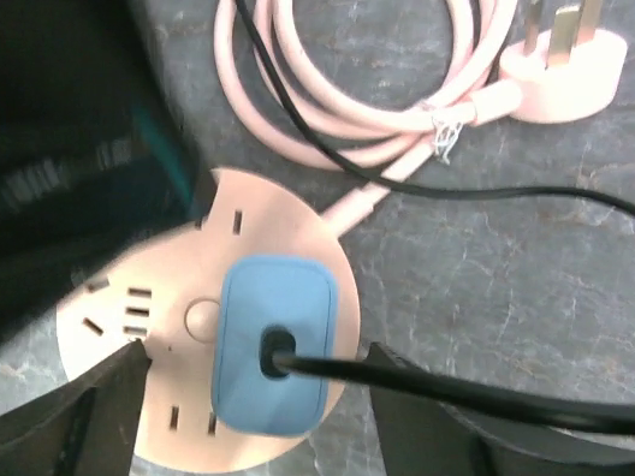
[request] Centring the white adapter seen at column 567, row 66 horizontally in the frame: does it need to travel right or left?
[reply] left
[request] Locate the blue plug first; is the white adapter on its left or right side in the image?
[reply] right
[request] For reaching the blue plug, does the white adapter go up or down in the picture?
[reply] down
